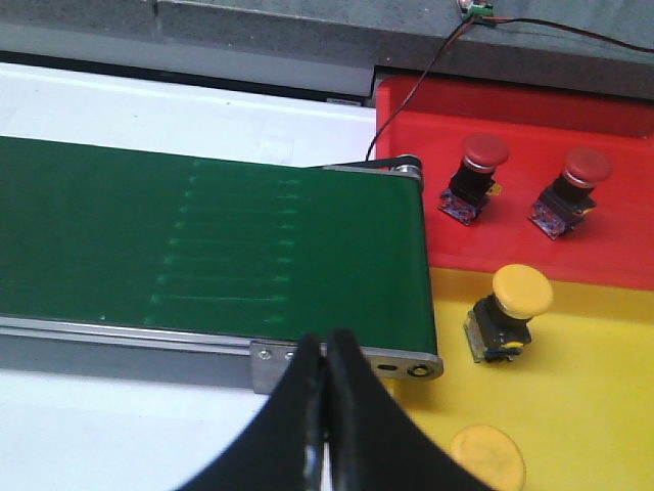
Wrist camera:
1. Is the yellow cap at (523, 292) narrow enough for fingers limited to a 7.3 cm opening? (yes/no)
Yes
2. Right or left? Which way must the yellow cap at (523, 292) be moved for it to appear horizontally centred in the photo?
Left
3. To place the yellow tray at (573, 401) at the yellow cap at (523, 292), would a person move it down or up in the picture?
Up
